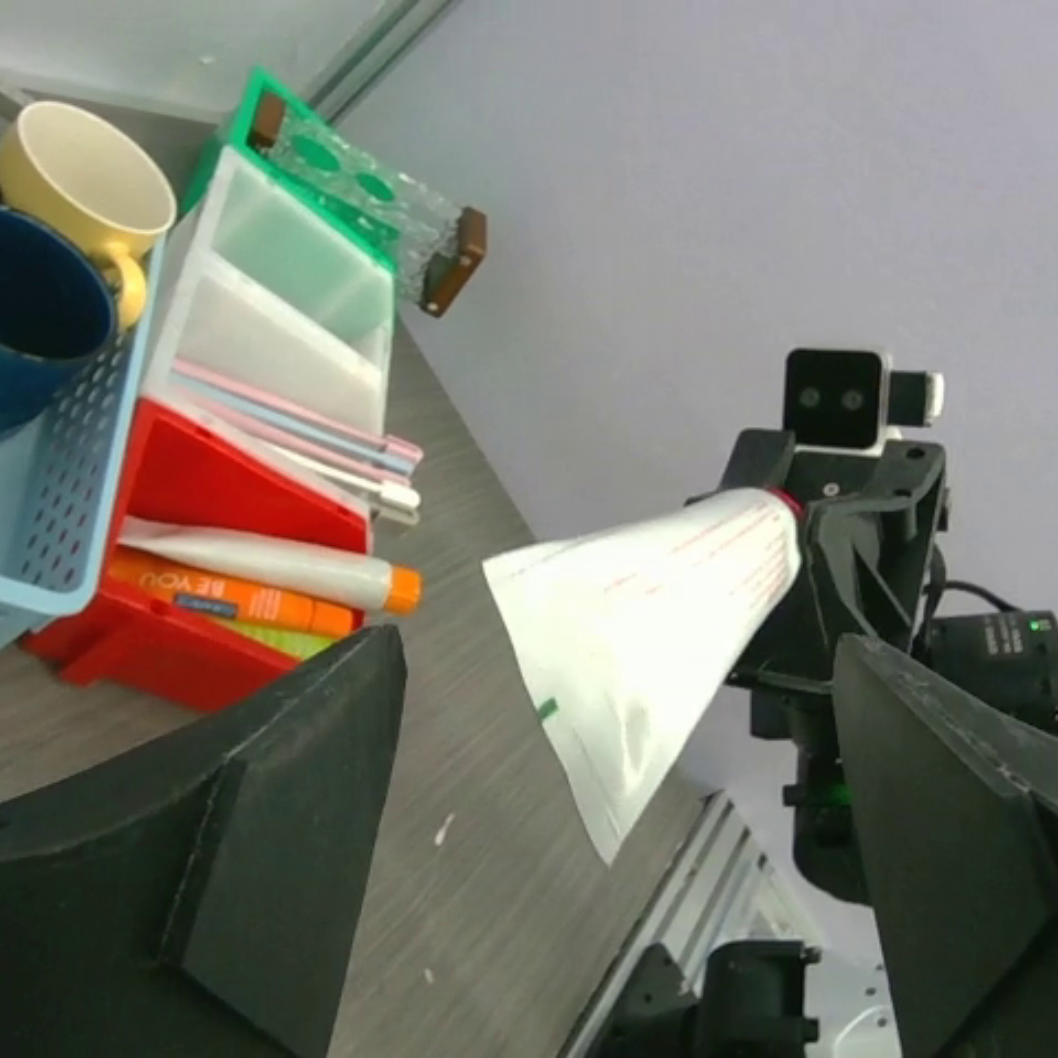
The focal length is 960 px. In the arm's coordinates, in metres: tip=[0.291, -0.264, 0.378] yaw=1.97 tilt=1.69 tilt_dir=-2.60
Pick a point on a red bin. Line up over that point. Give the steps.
Red bin: pixel (214, 472)
Spot straight below the gripper: (610, 648)
Error right in the image ~ -0.001 m
Error up in the image ~ 0.306 m
Image right, in the arm's axes = (cos(yaw), sin(yaw)) = (cos(1.97), sin(1.97)) = (-0.389, 0.921)
Image up, in the arm's axes = (-sin(yaw), cos(yaw)) = (-0.921, -0.389)
Move = error right * image right + error up * image up = -0.001 * (-0.389, 0.921) + 0.306 * (-0.921, -0.389) = (-0.281, -0.120) m
Goal = tip + move = (0.291, -0.264) + (-0.281, -0.120) = (0.010, -0.384) m
Length of the move = sqrt((-0.281)**2 + (-0.120)**2) = 0.306 m
Lined up to begin with (within 0.02 m)? 0.306 >= 0.02, so no
